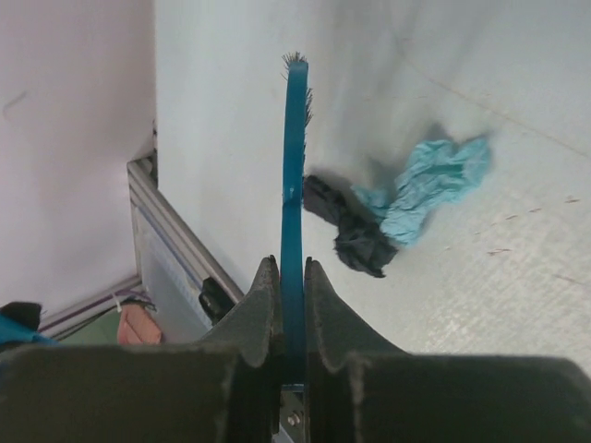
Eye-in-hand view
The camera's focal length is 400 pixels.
> Report the point-to-point distance between point (464, 397) and point (17, 175). Use cm. Answer in a sentence.
That's roughly 54.9 cm.
> Hey, which is nearer the camera, point (17, 175) or point (125, 372)? Tell me briefly.
Closer: point (125, 372)
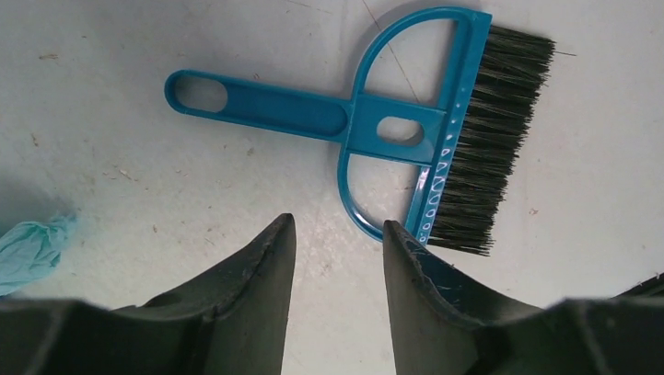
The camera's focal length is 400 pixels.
> Report the point-to-point distance between point (34, 266) and point (269, 289). Use cm. Answer in a sentence.
That's roughly 13.5 cm.
> Hey, which is nearer the camera, point (227, 237) or point (269, 289)? Tell me briefly.
Closer: point (269, 289)
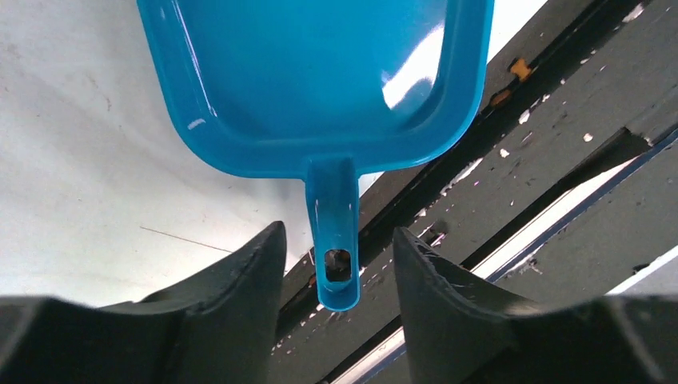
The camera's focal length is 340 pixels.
> Report the point-to-point distance between point (150, 169) and point (478, 34). Use cm. Answer in a sentence.
That's roughly 14.9 cm.
> Hey, which is nearer the camera, point (478, 34) or point (1, 181)? Tell me briefly.
Closer: point (478, 34)
